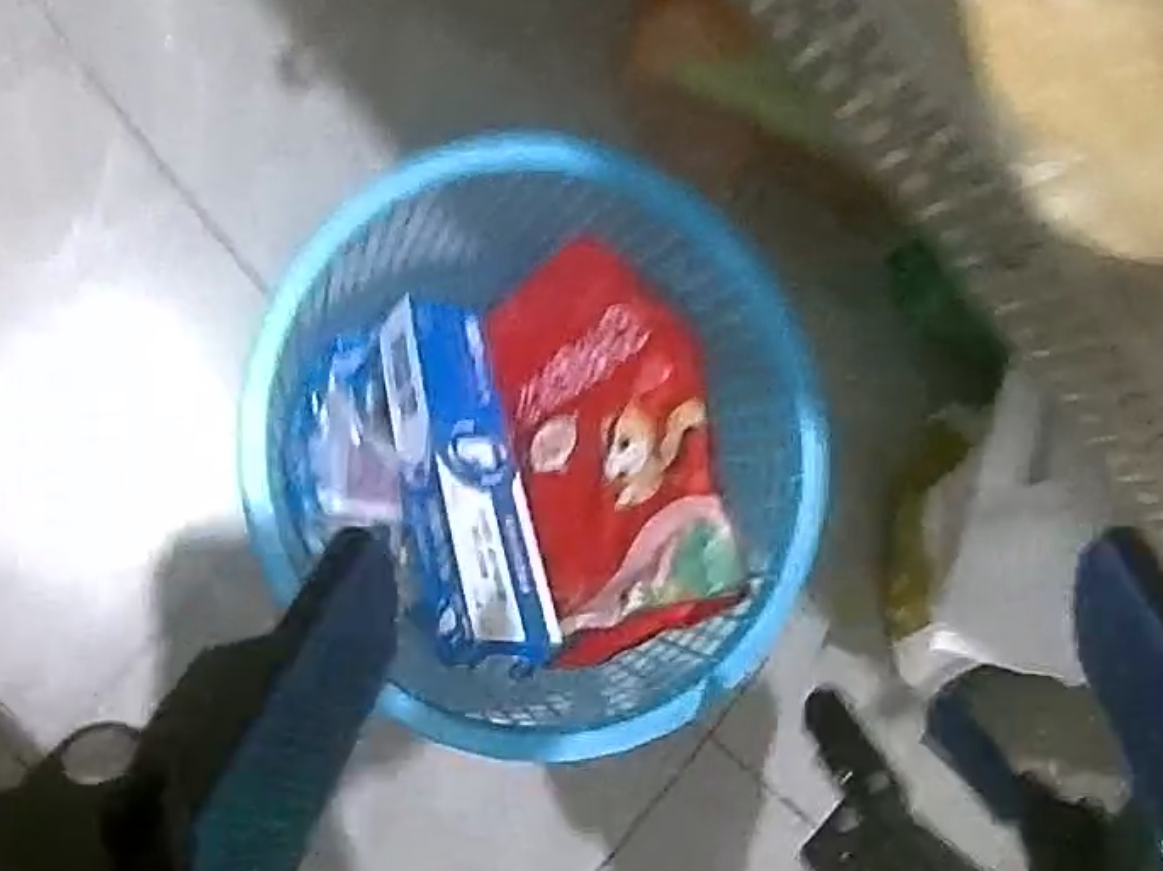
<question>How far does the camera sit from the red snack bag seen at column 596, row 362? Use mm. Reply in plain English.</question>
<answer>Measured from the camera, the red snack bag seen at column 596, row 362 is 509 mm away.</answer>
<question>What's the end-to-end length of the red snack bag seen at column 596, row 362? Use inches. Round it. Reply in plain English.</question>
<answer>The object referred to as the red snack bag seen at column 596, row 362 is roughly 8 in long.</answer>
